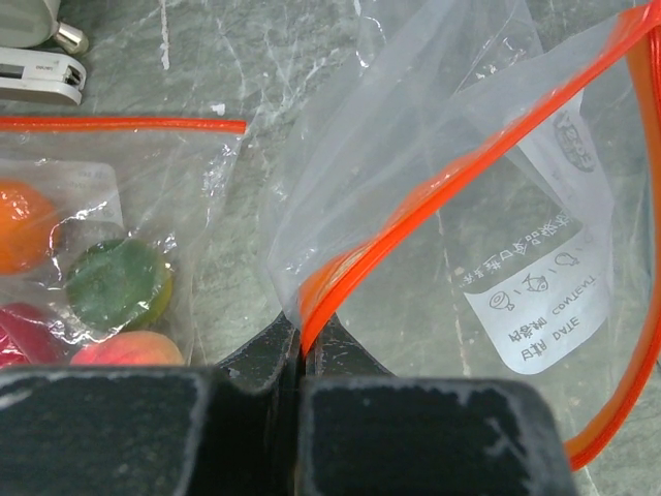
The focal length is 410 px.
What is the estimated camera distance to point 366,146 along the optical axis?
1.136 ft

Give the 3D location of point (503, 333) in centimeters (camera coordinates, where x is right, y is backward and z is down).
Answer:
(14.7, -34.0, 7.0)

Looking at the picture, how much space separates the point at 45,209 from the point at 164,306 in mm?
125

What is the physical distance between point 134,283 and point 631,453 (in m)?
0.422

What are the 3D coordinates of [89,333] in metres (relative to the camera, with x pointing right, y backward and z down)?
(-0.185, -0.308, 0.063)

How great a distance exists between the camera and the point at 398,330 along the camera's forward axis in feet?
1.126

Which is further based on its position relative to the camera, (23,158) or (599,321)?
(23,158)

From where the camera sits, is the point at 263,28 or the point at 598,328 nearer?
the point at 598,328

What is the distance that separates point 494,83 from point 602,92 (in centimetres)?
10.5

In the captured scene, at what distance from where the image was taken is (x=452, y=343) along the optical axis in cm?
34.0

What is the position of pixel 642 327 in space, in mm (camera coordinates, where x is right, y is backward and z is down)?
(263, -335, 64)

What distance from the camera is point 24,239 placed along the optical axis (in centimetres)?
31.3

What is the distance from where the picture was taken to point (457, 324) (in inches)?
13.46

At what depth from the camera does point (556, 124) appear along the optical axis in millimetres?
355

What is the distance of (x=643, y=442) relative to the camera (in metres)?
0.327

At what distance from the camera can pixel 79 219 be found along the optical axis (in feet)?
1.187

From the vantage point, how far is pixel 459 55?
14.06 inches

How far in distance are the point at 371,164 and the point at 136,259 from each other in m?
0.207

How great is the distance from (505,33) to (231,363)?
1.302 feet

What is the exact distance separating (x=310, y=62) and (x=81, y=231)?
259 millimetres

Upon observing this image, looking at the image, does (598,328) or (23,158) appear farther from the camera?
(23,158)
